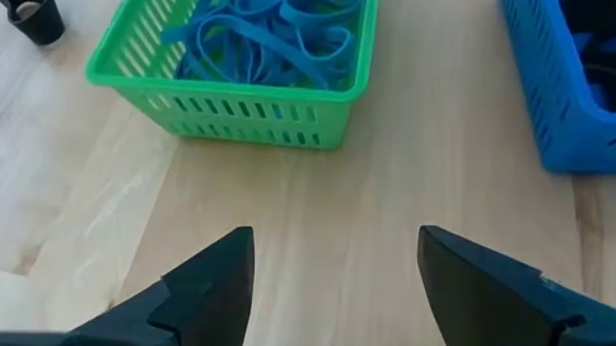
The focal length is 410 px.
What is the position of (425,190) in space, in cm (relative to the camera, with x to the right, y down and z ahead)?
(5.3, 0.8, 18.9)

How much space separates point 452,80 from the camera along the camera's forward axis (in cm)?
21.9

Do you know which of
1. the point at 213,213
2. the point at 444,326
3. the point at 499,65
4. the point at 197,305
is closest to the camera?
the point at 197,305

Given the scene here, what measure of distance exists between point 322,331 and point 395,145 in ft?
0.30

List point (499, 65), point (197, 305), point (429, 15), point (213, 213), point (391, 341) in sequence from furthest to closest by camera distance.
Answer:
point (429, 15)
point (499, 65)
point (213, 213)
point (391, 341)
point (197, 305)

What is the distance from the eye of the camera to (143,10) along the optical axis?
0.621 ft

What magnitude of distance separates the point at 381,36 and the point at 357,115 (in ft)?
0.19

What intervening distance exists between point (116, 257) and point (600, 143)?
202 mm

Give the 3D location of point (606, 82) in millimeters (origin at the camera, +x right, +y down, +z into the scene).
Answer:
(133, -41, 187)

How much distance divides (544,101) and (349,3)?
0.10 m

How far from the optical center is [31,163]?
0.701 feet

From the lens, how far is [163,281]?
0.07 meters

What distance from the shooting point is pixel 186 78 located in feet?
0.68

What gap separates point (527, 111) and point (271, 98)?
0.13 meters

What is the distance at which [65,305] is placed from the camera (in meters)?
0.17

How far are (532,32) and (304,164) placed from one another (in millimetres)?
117

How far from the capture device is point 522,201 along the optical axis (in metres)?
0.18

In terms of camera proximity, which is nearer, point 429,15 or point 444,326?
point 444,326

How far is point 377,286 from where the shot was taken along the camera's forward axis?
6.65 inches

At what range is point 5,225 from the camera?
0.20 m

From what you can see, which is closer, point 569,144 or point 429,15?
point 569,144

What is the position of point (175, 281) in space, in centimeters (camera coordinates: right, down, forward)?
(-2.3, 1.9, 7.2)
